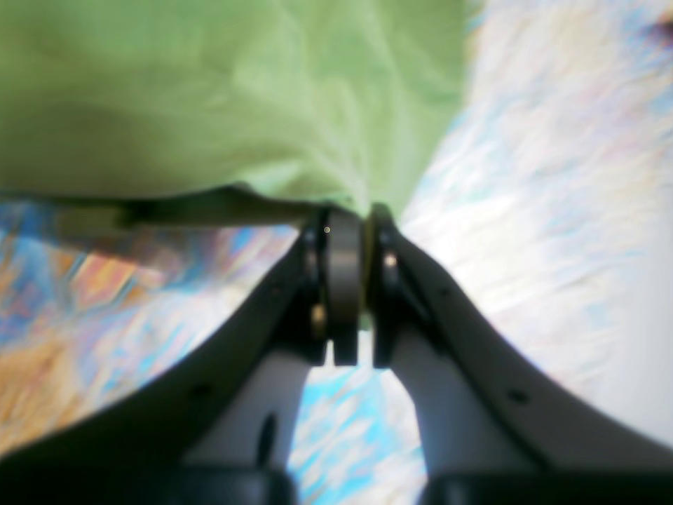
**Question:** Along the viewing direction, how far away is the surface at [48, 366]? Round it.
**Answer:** It's roughly 25 cm from the lens.

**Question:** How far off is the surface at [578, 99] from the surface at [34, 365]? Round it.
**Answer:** Looks like 52 cm.

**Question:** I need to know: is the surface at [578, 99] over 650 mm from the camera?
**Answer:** no

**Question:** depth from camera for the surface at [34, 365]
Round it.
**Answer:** Around 25 cm.

